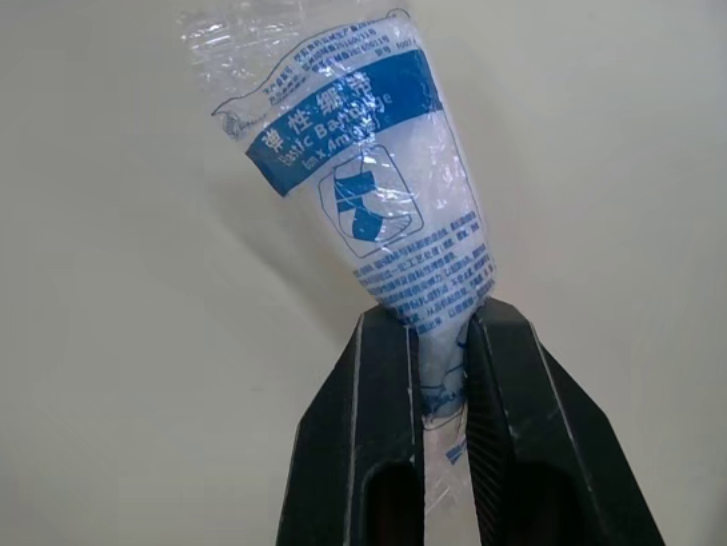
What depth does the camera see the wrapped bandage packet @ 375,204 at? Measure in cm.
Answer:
8.4
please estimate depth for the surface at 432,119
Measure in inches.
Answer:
3.4
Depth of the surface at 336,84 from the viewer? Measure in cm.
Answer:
8.3
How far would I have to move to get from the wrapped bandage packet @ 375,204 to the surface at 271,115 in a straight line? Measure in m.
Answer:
0.022
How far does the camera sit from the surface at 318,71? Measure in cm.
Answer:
8.3
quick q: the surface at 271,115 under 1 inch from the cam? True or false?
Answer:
False.
